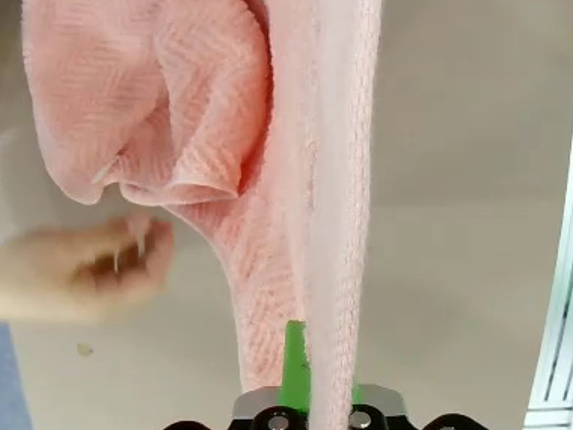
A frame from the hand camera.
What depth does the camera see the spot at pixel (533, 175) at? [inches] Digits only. 18.9
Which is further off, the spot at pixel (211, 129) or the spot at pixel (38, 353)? spot at pixel (38, 353)
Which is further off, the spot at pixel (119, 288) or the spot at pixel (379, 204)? spot at pixel (379, 204)
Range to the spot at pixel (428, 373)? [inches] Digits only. 21.3
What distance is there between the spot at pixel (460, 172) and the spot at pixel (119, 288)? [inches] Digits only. 12.4
